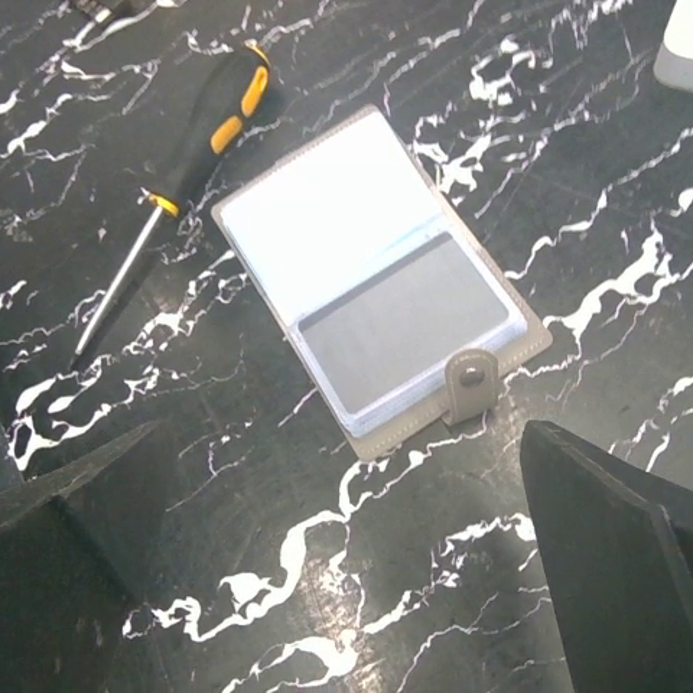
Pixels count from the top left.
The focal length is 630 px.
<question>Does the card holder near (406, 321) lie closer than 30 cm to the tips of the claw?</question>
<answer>Yes.</answer>
